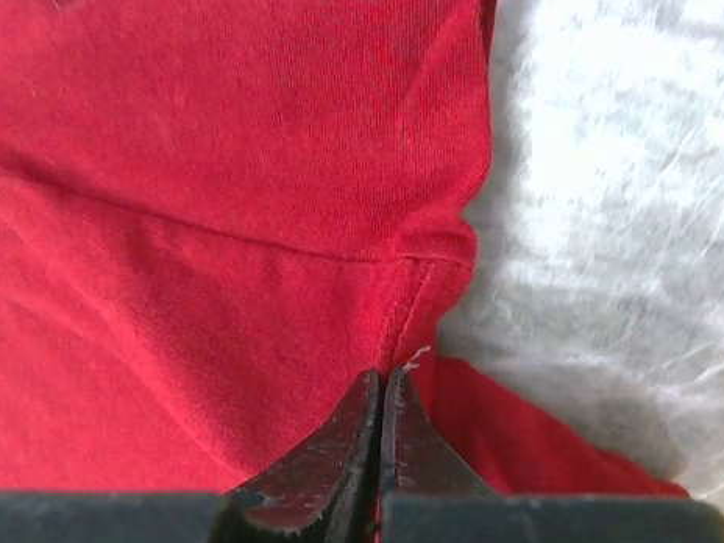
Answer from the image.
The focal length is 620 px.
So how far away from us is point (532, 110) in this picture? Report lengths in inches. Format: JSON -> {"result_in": 5.5}
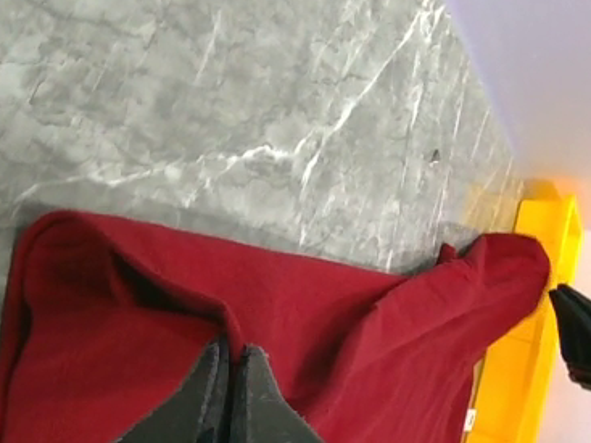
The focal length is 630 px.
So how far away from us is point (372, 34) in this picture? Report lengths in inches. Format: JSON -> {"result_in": 13.7}
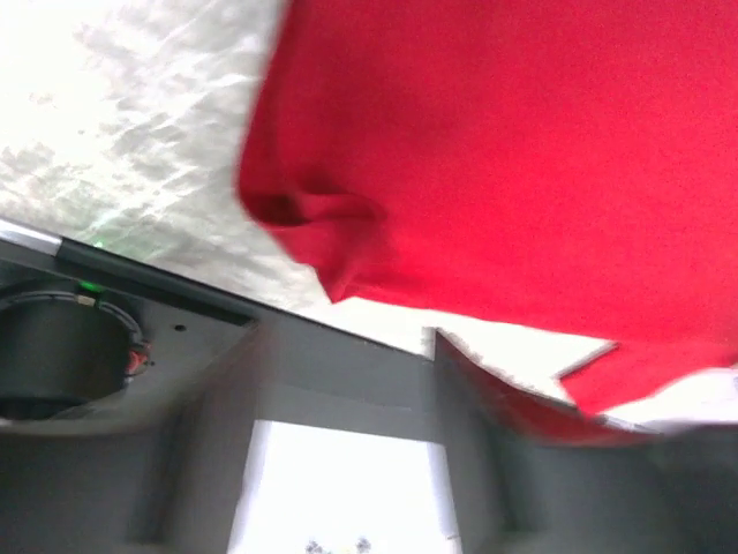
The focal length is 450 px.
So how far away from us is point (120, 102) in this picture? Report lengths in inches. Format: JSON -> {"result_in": 6.6}
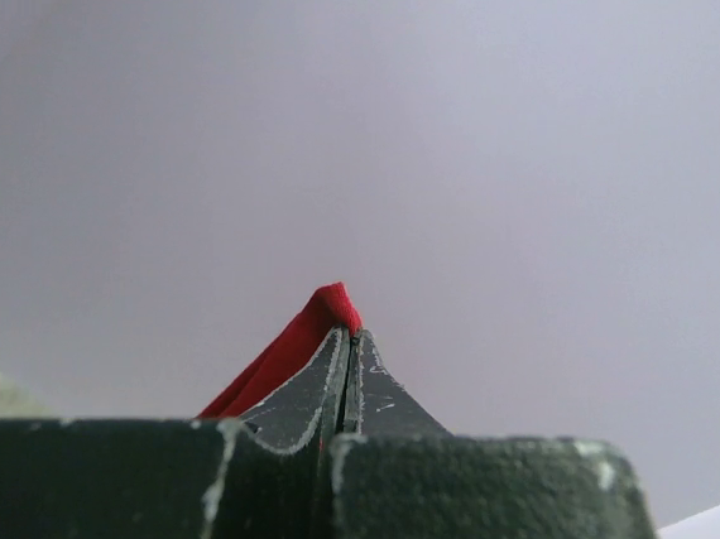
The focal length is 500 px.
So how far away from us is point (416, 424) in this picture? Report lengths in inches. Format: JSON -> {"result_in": 3.1}
